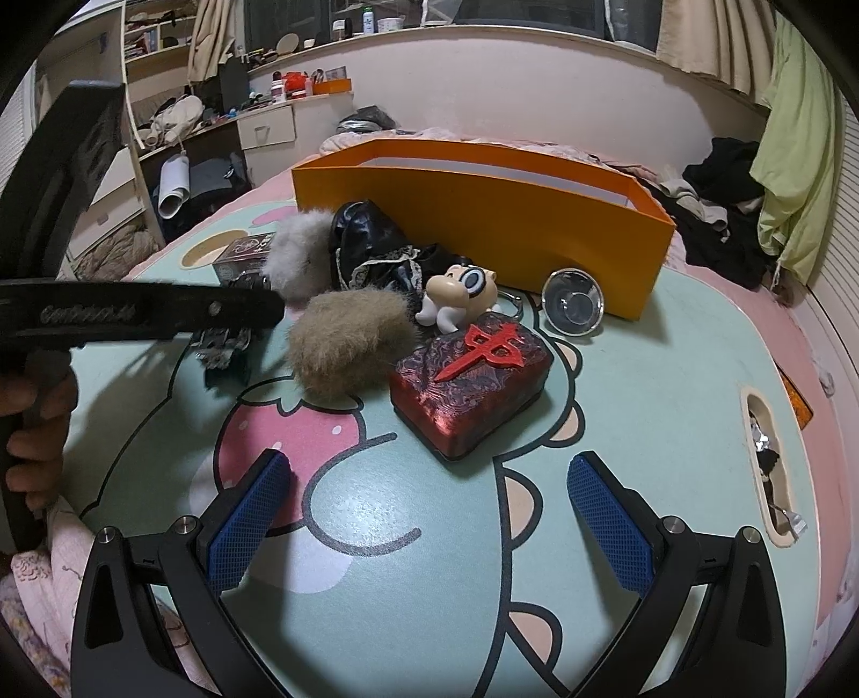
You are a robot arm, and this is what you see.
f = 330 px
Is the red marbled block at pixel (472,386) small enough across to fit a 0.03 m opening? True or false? False.
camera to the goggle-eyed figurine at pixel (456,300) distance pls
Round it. 14 cm, roughly.
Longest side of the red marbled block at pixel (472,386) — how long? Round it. I make the red marbled block at pixel (472,386) about 6 cm.
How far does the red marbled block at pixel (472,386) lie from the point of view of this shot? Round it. Roughly 11 cm from the viewpoint.
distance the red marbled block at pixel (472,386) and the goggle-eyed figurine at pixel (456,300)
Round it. Roughly 5 cm in a straight line.
